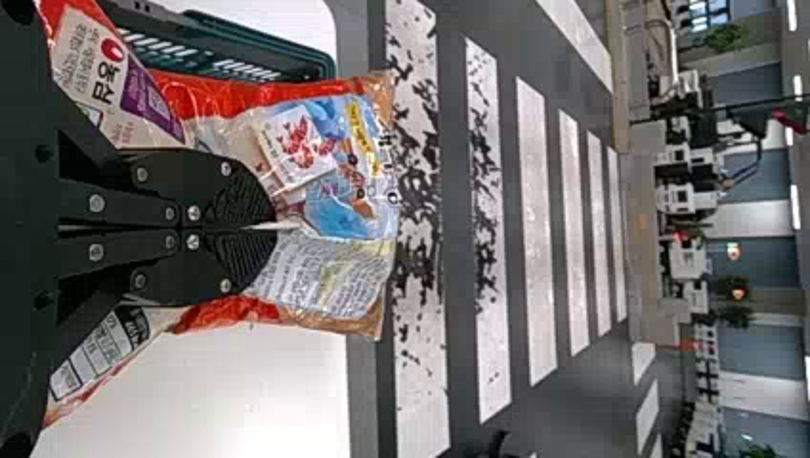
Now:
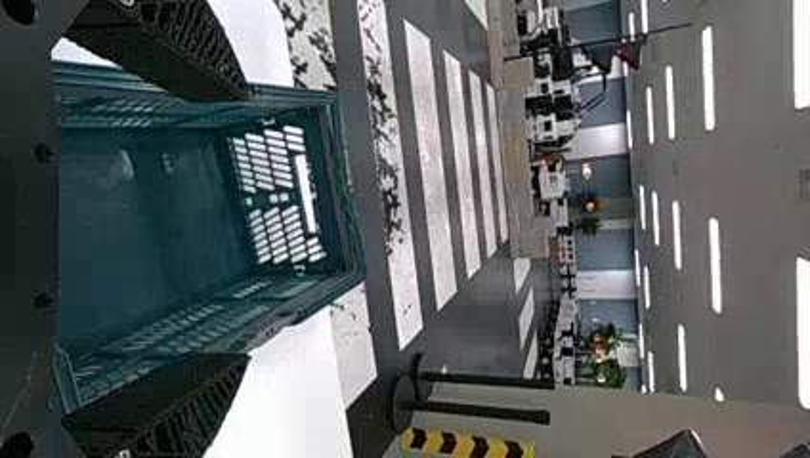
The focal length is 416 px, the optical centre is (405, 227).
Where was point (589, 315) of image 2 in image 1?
[737, 430]
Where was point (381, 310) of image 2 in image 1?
[462, 372]
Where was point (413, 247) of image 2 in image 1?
[507, 309]
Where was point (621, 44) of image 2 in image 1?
[783, 105]
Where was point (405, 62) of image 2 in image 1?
[515, 118]
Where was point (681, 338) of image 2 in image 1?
out of view
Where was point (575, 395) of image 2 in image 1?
out of view
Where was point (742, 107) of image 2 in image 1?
out of view
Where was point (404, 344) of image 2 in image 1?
[485, 416]
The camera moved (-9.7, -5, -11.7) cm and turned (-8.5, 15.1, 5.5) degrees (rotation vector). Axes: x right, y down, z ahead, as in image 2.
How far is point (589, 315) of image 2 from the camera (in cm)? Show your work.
In image 1: (737, 430)
Lens distortion: small
Corrected for the turn = (737, 430) rotated by (8.5, -15.1, -5.5) degrees = (586, 313)
Parallax in x = 586 - 589 = -3 px, too small to triangulate
Estimated depth ≈ 1381.7 cm
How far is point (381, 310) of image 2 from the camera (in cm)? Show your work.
In image 1: (462, 372)
Lens distortion: small
Corrected for the turn = (462, 372) rotated by (8.5, -15.1, -5.5) degrees = (362, 304)
Parallax in x = 362 - 381 = -19 px
Pixels from centre = 362 - 405 = -43 px
Depth = (focal length × move right - pixels from centre × move ahead) / parallax = (416 × (-9.7) - (-43) × (-11.7)) / (-19) = (-4035.2 - 503.1) / (-19) = -4538.3 / (-19) = 238.9 cm
